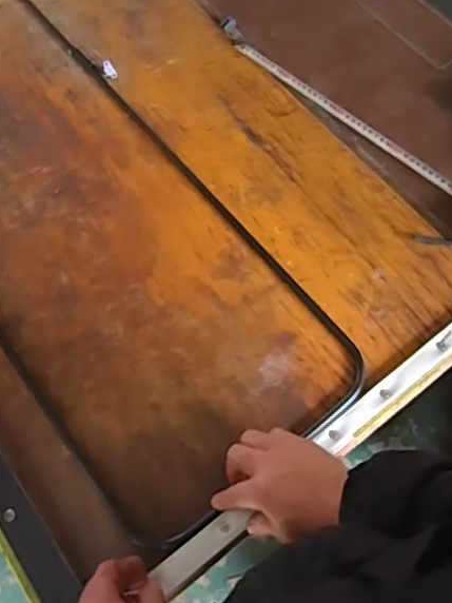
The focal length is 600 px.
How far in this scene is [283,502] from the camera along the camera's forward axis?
1.898 feet

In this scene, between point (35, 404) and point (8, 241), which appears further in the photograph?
point (8, 241)

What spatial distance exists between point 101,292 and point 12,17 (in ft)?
1.68

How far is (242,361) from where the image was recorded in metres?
0.74

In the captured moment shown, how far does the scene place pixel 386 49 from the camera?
893 millimetres

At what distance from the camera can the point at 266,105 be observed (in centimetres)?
86.6

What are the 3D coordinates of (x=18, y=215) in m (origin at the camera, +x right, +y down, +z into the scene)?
(-0.284, -0.118, 0.813)

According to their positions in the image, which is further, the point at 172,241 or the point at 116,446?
the point at 172,241

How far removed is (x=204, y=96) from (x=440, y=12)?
1.328 feet

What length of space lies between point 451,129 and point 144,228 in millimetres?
447

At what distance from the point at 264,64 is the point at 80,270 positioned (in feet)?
1.36

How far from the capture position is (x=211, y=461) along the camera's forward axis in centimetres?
69.2

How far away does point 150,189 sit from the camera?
823mm

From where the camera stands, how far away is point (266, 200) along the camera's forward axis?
0.82 m

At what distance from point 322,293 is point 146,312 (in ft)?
0.73

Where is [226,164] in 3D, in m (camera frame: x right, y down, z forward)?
(0.000, -0.191, 0.836)

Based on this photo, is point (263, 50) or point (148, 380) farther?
point (263, 50)

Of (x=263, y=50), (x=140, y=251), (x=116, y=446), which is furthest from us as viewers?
(x=263, y=50)

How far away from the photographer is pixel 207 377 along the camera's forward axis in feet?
2.40

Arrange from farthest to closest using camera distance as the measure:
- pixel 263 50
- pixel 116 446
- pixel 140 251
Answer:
pixel 263 50, pixel 140 251, pixel 116 446

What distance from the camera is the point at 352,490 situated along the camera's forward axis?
0.54m

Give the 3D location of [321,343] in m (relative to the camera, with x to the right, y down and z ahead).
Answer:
(0.116, 0.050, 0.743)

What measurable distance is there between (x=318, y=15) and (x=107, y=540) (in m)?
0.80
